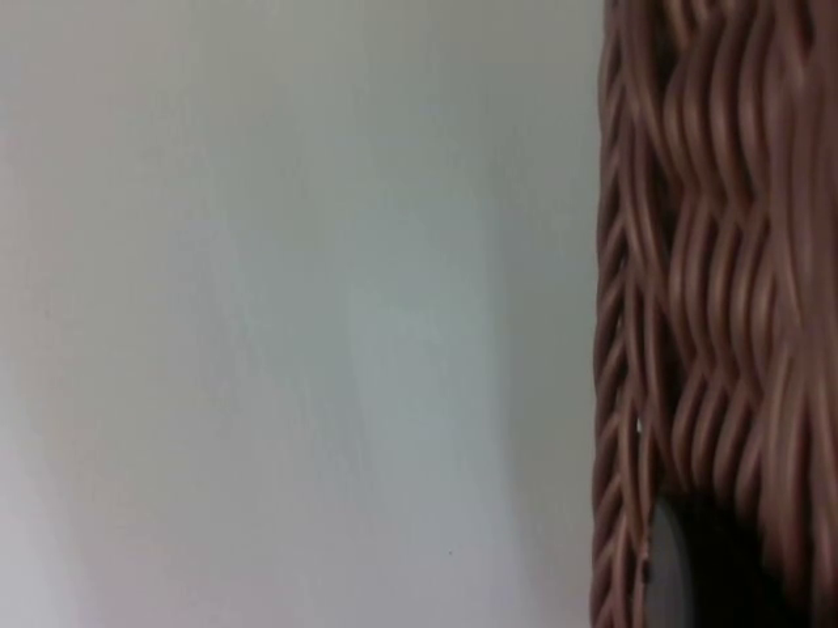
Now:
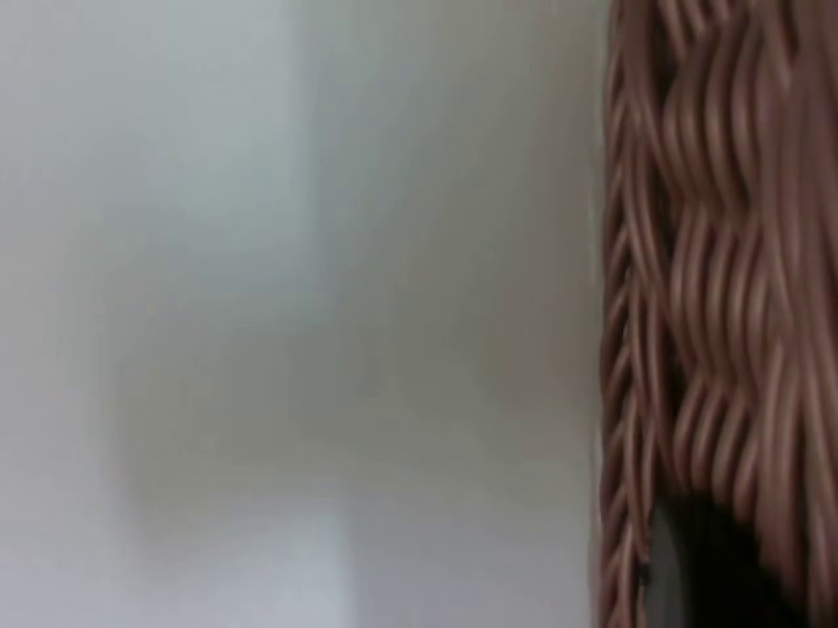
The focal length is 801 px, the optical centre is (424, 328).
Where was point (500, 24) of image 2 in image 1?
out of view
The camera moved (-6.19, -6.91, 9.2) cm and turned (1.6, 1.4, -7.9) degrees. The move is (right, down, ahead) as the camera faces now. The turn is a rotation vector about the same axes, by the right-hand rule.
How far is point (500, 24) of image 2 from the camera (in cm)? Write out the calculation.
Same point in image 1: out of view, so can't triangulate
Estimated depth ≈ 13.9 cm
